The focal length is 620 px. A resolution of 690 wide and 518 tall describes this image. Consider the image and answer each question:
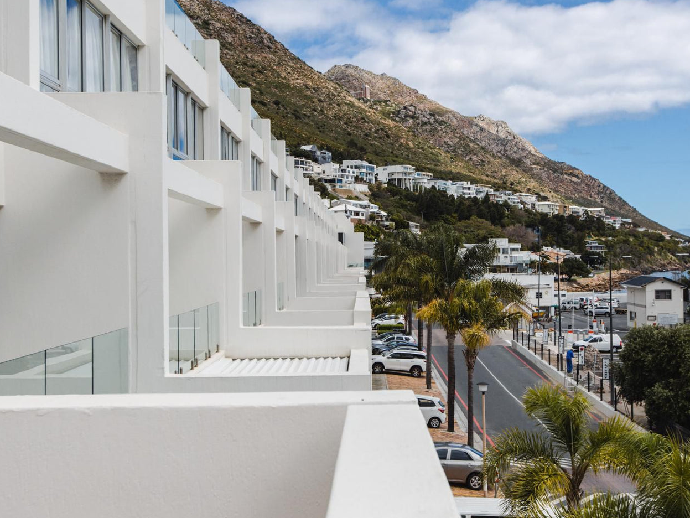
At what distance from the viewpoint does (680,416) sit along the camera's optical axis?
27.6 m

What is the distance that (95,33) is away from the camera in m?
9.96

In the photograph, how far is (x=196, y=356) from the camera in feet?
37.6

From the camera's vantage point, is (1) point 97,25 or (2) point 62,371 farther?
(1) point 97,25

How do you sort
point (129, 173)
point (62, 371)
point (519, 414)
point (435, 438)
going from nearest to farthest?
point (62, 371) → point (129, 173) → point (435, 438) → point (519, 414)

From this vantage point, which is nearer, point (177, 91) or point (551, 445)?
point (551, 445)

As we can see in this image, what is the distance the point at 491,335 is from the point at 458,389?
10.6m

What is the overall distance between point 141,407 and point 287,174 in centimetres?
2724

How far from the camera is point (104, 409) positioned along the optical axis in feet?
12.3

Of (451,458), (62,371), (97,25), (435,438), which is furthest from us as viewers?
(435,438)

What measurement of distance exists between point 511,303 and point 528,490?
1516 centimetres

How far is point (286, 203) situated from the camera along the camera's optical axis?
23453 mm

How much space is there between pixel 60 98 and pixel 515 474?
9.37 metres

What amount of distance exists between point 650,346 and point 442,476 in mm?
31645

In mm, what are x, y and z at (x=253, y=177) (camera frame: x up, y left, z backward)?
(3122, 3516, -23861)

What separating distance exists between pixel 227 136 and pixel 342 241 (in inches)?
2167

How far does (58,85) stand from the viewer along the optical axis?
8921 mm

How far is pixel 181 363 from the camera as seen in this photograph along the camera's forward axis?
10538 millimetres

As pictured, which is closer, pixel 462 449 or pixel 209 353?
pixel 209 353

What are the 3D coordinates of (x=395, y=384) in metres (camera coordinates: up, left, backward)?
(-6.66, -2.69, -33.27)

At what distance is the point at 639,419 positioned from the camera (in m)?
31.4

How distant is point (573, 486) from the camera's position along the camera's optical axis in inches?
442

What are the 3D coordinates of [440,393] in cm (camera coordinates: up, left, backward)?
(-706, -501, -3307)
